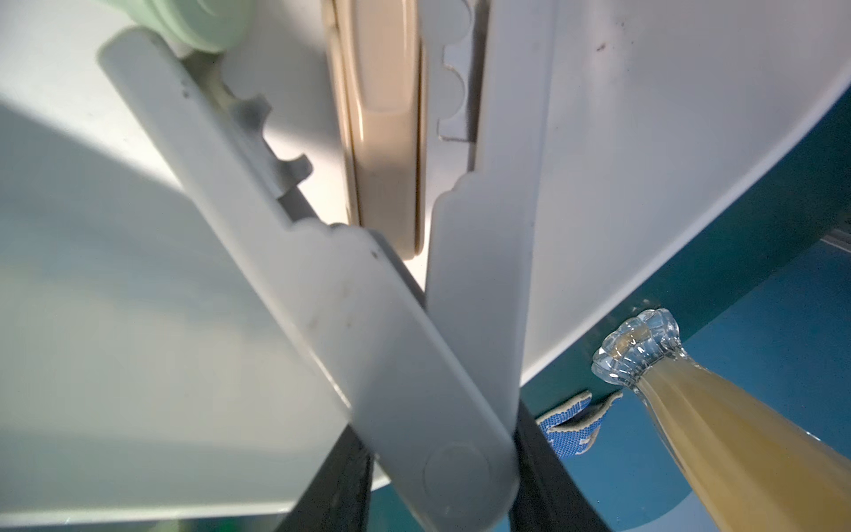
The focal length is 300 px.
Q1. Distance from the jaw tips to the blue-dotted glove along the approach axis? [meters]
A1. 0.180 m

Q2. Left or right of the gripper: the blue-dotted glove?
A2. Right

